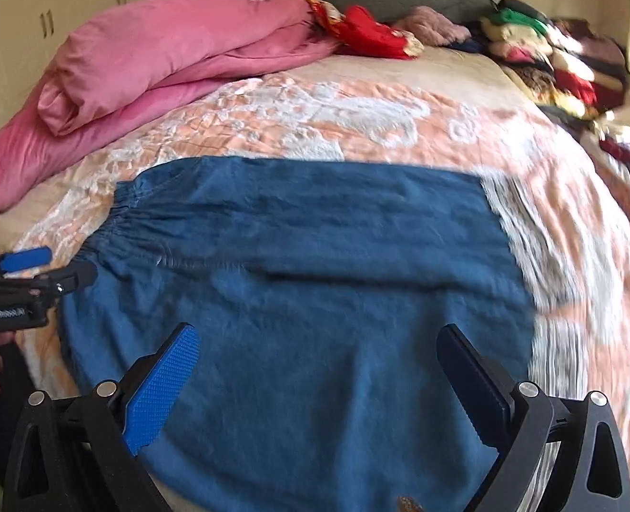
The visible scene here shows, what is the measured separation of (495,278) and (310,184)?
0.211 meters

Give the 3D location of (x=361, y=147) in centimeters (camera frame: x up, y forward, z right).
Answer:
(15.1, 38.2, 6.5)

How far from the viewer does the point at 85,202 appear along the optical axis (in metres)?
0.347

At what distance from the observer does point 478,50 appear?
1.134m

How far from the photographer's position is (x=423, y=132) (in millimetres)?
411

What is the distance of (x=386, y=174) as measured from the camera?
12.69 inches

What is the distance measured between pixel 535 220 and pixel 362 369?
279 millimetres

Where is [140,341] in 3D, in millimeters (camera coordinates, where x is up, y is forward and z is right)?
(-71, 202, -143)

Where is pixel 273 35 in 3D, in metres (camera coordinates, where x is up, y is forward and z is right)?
(0.698, 0.731, -0.136)

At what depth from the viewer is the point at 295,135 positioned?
0.401 meters

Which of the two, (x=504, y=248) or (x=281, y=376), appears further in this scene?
(x=504, y=248)

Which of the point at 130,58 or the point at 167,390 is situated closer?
the point at 167,390

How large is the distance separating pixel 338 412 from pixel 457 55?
4.995 ft

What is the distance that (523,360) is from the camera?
173 millimetres

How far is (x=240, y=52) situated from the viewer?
0.622 meters

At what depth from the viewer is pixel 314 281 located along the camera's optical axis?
0.739 feet

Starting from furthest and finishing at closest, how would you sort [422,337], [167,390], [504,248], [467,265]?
1. [504,248]
2. [467,265]
3. [422,337]
4. [167,390]

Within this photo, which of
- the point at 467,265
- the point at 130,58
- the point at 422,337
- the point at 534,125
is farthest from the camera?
the point at 534,125

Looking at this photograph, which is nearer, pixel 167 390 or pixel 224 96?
pixel 167 390

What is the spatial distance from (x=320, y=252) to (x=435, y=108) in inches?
17.49

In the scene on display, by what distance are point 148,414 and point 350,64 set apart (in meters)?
0.984

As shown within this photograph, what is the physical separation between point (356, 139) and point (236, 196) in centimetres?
20.1

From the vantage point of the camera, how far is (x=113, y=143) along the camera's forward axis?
499mm
